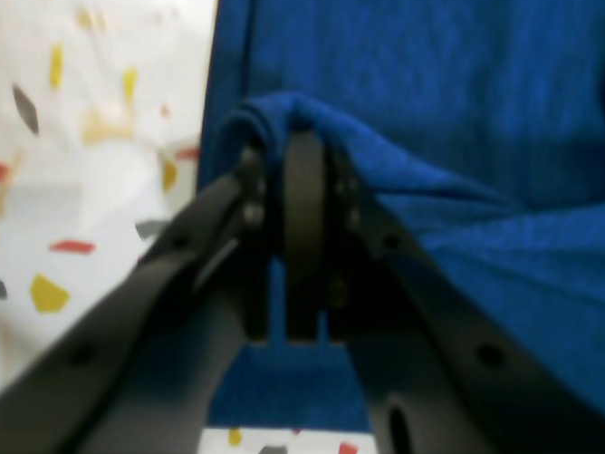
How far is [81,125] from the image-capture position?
6.00 inches

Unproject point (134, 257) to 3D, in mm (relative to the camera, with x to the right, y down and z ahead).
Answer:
(-55, 10, 162)

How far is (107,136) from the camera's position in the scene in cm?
15.4

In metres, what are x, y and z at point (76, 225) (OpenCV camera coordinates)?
(-0.074, -0.001, 0.159)

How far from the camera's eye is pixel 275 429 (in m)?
0.18

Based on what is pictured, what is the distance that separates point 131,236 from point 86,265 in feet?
0.06

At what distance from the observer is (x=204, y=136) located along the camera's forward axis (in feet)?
0.51

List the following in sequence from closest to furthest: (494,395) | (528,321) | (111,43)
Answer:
(494,395)
(111,43)
(528,321)

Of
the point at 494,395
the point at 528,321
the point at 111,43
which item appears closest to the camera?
the point at 494,395

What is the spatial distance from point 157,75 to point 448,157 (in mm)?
99

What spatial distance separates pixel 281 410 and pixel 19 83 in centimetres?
13.7

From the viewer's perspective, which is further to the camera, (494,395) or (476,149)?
(476,149)

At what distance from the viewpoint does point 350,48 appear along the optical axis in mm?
156

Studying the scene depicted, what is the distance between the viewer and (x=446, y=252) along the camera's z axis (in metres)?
0.16

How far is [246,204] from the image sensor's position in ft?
0.32

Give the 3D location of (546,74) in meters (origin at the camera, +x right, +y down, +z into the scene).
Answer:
(0.083, -0.052, 0.167)

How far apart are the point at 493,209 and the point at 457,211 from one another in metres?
0.01

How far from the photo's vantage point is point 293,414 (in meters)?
0.18

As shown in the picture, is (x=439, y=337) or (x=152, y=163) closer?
(x=439, y=337)

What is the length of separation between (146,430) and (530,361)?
51mm

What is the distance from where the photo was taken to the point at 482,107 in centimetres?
16.5

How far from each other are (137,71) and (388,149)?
0.08 m
